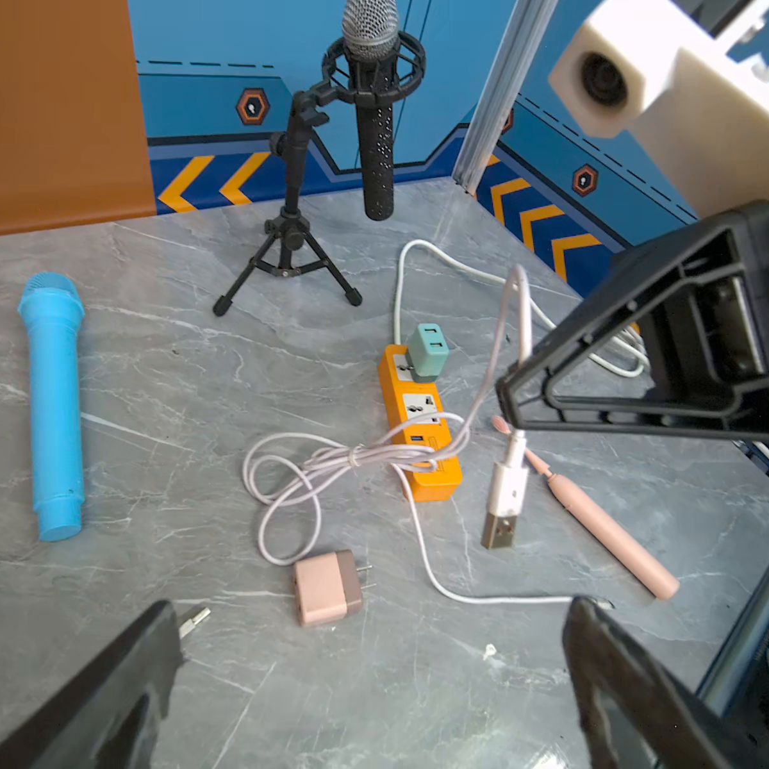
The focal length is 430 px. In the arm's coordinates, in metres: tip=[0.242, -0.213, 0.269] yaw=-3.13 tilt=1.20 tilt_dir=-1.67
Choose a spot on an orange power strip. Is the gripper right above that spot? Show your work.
Orange power strip: pixel (418, 427)
Going straight down, the gripper lands at: (268, 723)
Gap right in the picture ≈ 0.106 m
Gap up in the picture ≈ 0.215 m
Picture right, in the arm's axes = (cos(yaw), sin(yaw)) = (cos(-3.13), sin(-3.13)) = (-1.000, -0.012)
Picture up, in the arm's axes = (-sin(yaw), cos(yaw)) = (0.012, -1.000)
Move = gap right × picture right + gap up × picture up = 0.106 × (-1.000, -0.012) + 0.215 × (0.012, -1.000) = (-0.103, -0.216) m
New position = tip + move = (0.242, -0.213) + (-0.103, -0.216) = (0.139, -0.429) m
Distance to move = √((-0.103)² + (-0.216)²) = 0.239 m
Lined up (within 0.02 m)? 0.239 ≥ 0.02, so no
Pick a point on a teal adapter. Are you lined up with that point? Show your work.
Teal adapter: pixel (427, 350)
Going straight down, the gripper lands at: (268, 723)
Gap right in the picture ≈ 0.104 m
Gap up in the picture ≈ 0.270 m
Picture right, in the arm's axes = (cos(yaw), sin(yaw)) = (cos(-3.13), sin(-3.13)) = (-1.000, -0.012)
Picture up, in the arm's axes = (-sin(yaw), cos(yaw)) = (0.012, -1.000)
Move = gap right × picture right + gap up × picture up = 0.104 × (-1.000, -0.012) + 0.270 × (0.012, -1.000) = (-0.101, -0.271) m
New position = tip + move = (0.242, -0.213) + (-0.101, -0.271) = (0.141, -0.484) m
Distance to move = √((-0.101)² + (-0.271)²) = 0.289 m
Lined up (within 0.02 m)? 0.289 ≥ 0.02, so no
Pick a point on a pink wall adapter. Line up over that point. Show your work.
Pink wall adapter: pixel (328, 591)
Going straight down, the gripper lands at: (268, 723)
Gap right in the picture ≈ 0.030 m
Gap up in the picture ≈ 0.072 m
Picture right, in the arm's axes = (cos(yaw), sin(yaw)) = (cos(-3.13), sin(-3.13)) = (-1.000, -0.012)
Picture up, in the arm's axes = (-sin(yaw), cos(yaw)) = (0.012, -1.000)
Move = gap right × picture right + gap up × picture up = 0.030 × (-1.000, -0.012) + 0.072 × (0.012, -1.000) = (-0.029, -0.072) m
New position = tip + move = (0.242, -0.213) + (-0.029, -0.072) = (0.213, -0.285) m
Distance to move = √((-0.029)² + (-0.072)²) = 0.078 m
Lined up before the move (within 0.02 m)? 0.078 ≥ 0.02, so no
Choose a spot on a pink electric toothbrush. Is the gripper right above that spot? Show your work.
Pink electric toothbrush: pixel (603, 533)
Going straight down, the gripper lands at: (268, 723)
Gap right in the picture ≈ 0.297 m
Gap up in the picture ≈ 0.141 m
Picture right, in the arm's axes = (cos(yaw), sin(yaw)) = (cos(-3.13), sin(-3.13)) = (-1.000, -0.012)
Picture up, in the arm's axes = (-sin(yaw), cos(yaw)) = (0.012, -1.000)
Move = gap right × picture right + gap up × picture up = 0.297 × (-1.000, -0.012) + 0.141 × (0.012, -1.000) = (-0.295, -0.145) m
New position = tip + move = (0.242, -0.213) + (-0.295, -0.145) = (-0.053, -0.358) m
Distance to move = √((-0.295)² + (-0.145)²) = 0.329 m
Lined up (within 0.02 m)? 0.329 ≥ 0.02, so no
